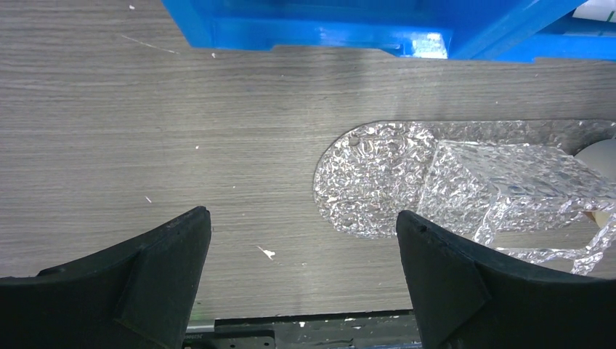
Report the distance the blue bin at 516,30 lies ahead of the fingertips along the gripper's heading. 57 mm
State the lateral offset of the blue bin at 516,30 with respect to the gripper tips. right by 96 mm
